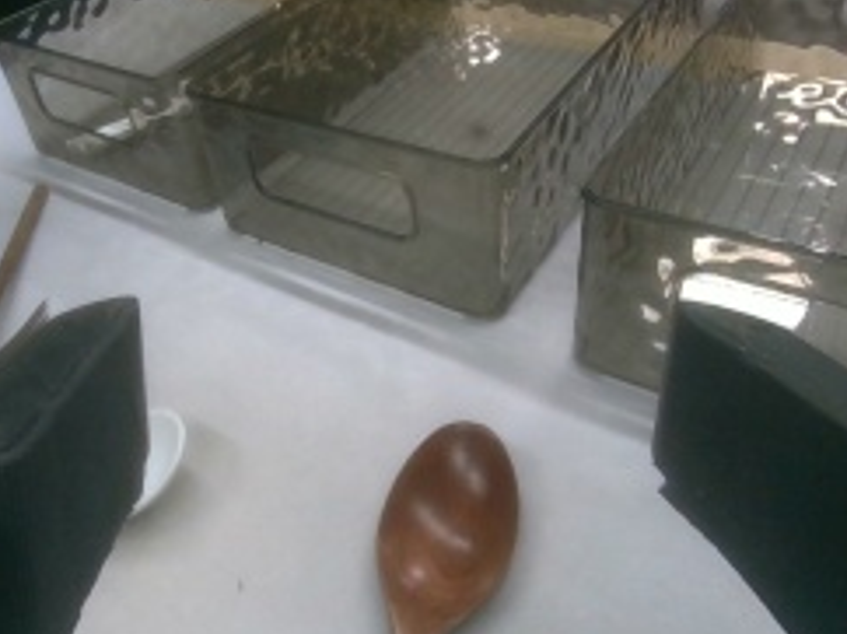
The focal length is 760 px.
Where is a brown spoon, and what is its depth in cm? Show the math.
Pixel: (449, 523)
Opposite edges: (379, 567), (505, 567)
Span in the image = 505 - 379 = 126 px
Physical span ≈ 3.7 cm
Depth = focal length × physical span / span in the image = 760 × 3.7 / 126 = 22.3 cm
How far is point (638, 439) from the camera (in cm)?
25.7
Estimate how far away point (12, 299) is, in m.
0.36
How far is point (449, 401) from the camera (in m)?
0.28
